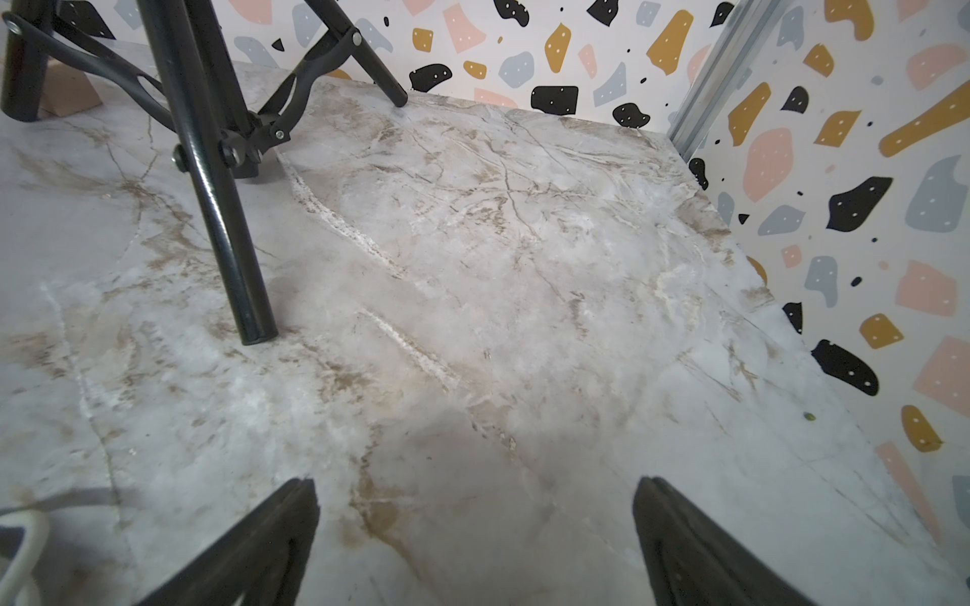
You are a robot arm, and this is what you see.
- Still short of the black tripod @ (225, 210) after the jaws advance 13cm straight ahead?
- No
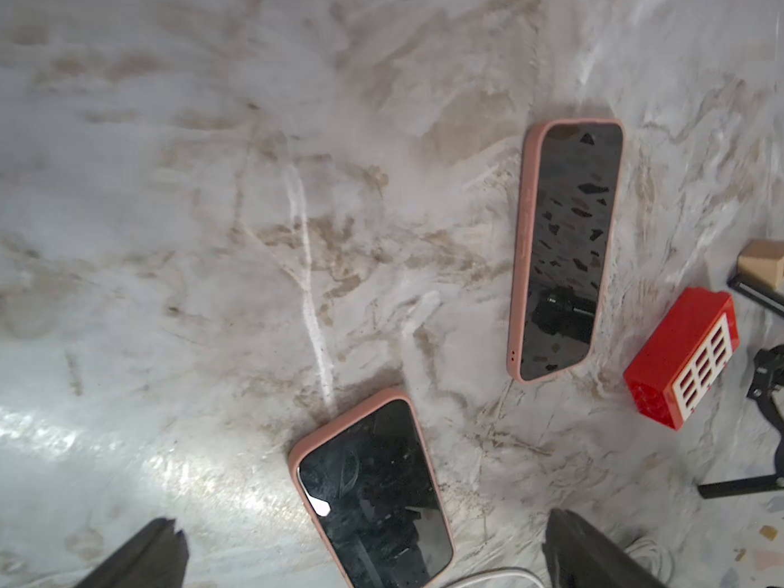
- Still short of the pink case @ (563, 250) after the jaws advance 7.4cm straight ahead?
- Yes
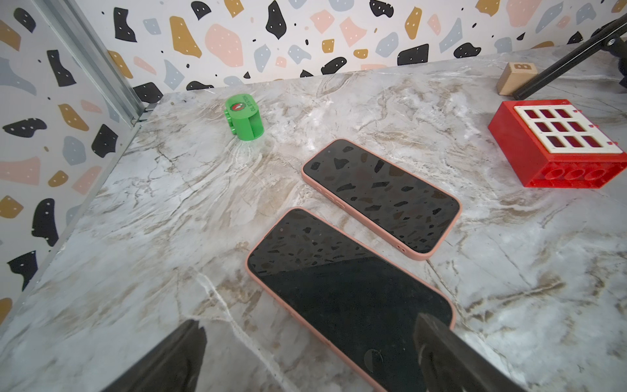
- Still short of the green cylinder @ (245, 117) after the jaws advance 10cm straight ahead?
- Yes
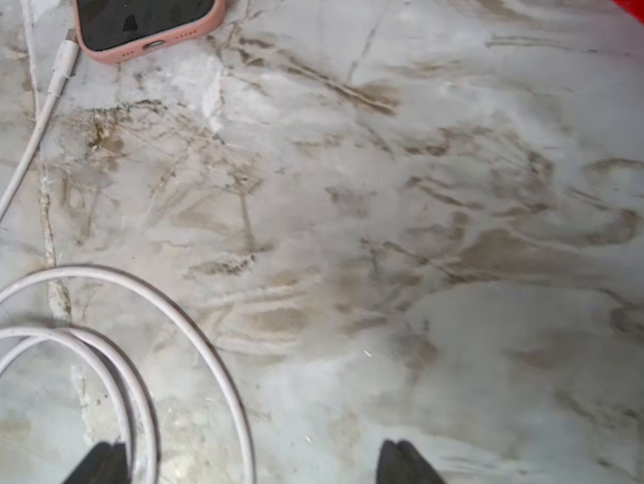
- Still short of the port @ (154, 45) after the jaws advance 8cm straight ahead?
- Yes
